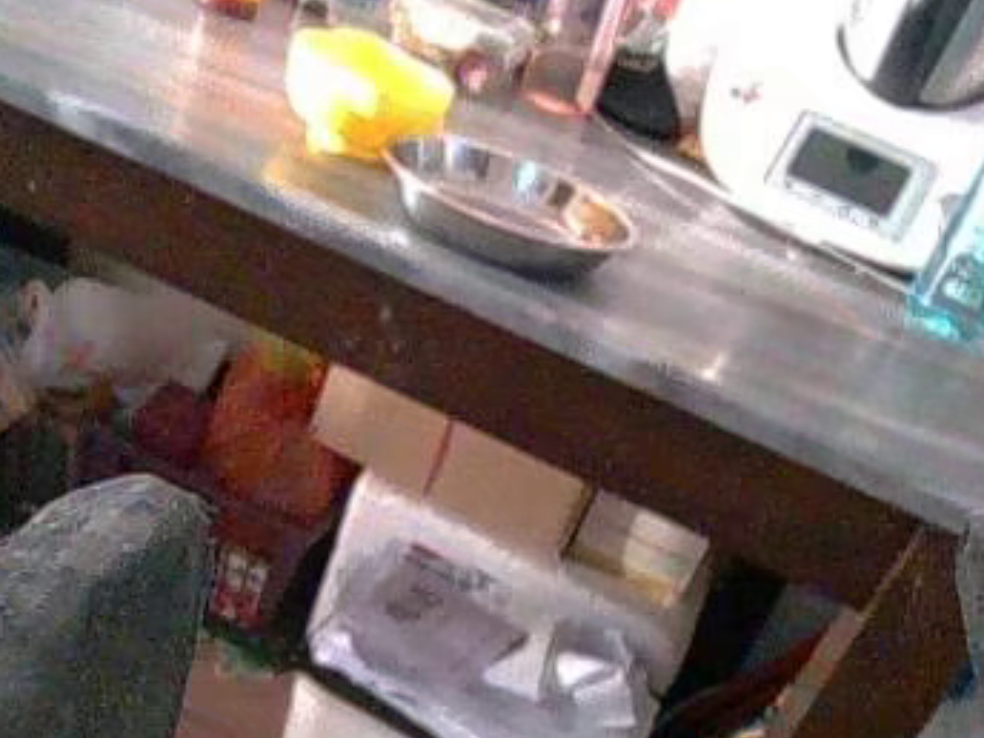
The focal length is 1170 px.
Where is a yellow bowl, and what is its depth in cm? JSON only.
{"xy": [361, 92], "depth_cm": 69.6}
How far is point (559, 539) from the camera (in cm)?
122.6
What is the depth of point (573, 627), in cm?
116.7
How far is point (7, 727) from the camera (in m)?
0.067
